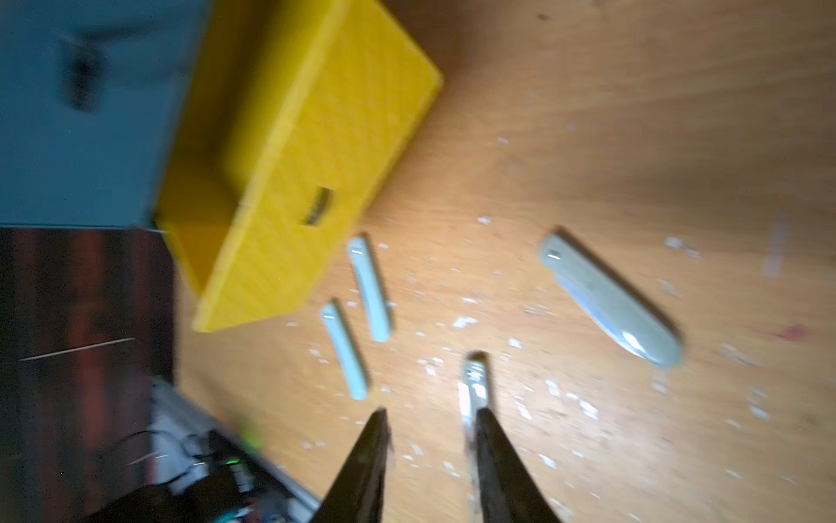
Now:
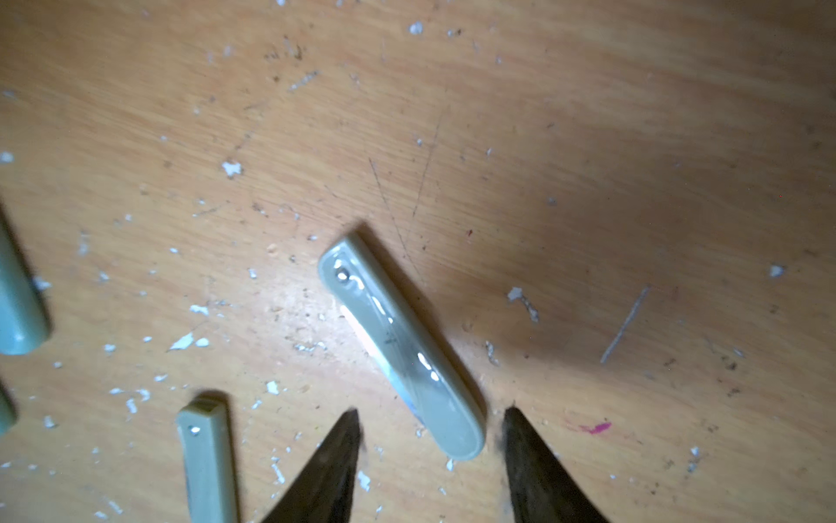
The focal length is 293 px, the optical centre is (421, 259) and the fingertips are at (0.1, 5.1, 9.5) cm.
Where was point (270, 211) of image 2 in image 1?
[504, 235]
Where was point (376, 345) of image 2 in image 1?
[581, 294]
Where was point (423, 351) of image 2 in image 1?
[616, 290]
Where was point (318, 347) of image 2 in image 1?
[542, 309]
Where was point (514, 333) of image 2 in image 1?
[683, 270]
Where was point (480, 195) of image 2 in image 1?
[627, 190]
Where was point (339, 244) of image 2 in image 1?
[547, 238]
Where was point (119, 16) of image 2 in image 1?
[432, 172]
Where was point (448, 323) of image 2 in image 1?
[629, 273]
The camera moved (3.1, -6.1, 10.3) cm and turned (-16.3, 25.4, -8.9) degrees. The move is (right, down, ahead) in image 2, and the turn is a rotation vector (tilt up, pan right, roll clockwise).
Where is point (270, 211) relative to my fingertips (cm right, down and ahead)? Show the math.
Match in image 1: (504, 235)
Lens distortion: small
Without the rotation = (504, 235) rotated by (16.3, -25.4, 8.9) degrees = (382, 151)
Shift in x = 382 - 270 = 112 px
Pixels from centre = 382 - 421 = -39 px
Depth = (focal length · move right - pixels from centre · move ahead) / shift = (293 · 3.1 - (-39) · 10.3) / 112 = (908.3 - (-401.7)) / 112 = 1310 / 112 = 11.7 cm
Right of the camera = (x - centre x) · depth / focal length = (270 - 421) · 11.7 / 293 = -6.0 cm
Down from the camera = (y - centre y) · depth / focal length = (211 - 259) · 11.7 / 293 = -1.9 cm
Offset = (right, down, depth) - fingertips = (-6.0, -1.9, 11.7) - (0.1, 5.1, 9.5) = (-6.1, -7.0, 2.2) cm
If I closed now, would that point be between the fingertips? no
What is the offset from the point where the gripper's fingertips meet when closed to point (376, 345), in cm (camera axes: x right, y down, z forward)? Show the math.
Match in image 1: (581, 294)
Lens distortion: small
Without the rotation = (581, 294) rotated by (16.3, -25.4, 8.9) degrees = (437, 222)
Shift in y = 222 - 345 = -123 px
Pixels from centre = 222 - 259 = -37 px
Depth = (focal length · move down - pixels from centre · move ahead) / shift = (293 · (-6.1) - (-37) · 10.3) / (-123) = (-1787.3 - (-381.1)) / (-123) = -1406.2 / (-123) = 11.4 cm
Right of the camera ≈ -1.7 cm
Down from the camera ≈ 3.1 cm
Offset = (right, down, depth) - fingertips = (-1.7, 3.1, 11.4) - (0.1, 5.1, 9.5) = (-1.8, -2.0, 1.9) cm
If I closed now, would that point be between the fingertips? no
